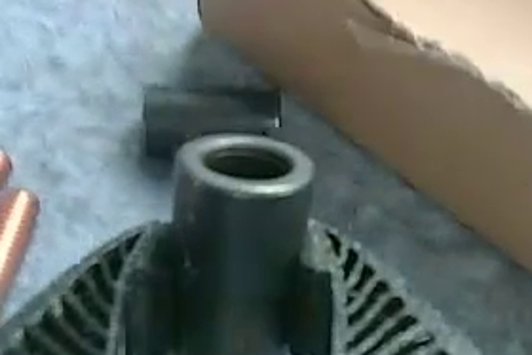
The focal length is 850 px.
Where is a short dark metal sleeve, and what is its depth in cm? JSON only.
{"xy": [244, 196], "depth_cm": 10.5}
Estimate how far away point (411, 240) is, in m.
0.21
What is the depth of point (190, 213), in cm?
10.9
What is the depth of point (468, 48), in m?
0.25
